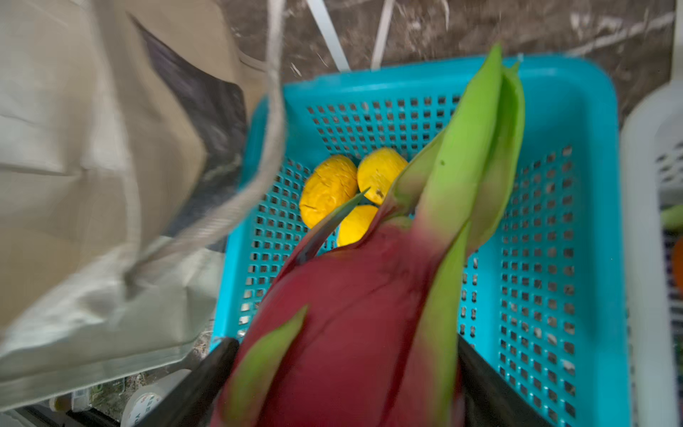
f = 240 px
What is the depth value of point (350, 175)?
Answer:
Roughly 253 millimetres.
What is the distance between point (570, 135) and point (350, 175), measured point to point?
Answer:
Roughly 171 millimetres.
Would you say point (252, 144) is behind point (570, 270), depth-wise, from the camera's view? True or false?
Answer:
True.
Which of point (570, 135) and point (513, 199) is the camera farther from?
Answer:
Point (513, 199).
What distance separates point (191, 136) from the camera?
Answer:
Roughly 138 millimetres.
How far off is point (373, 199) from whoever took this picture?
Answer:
Roughly 230 millimetres.
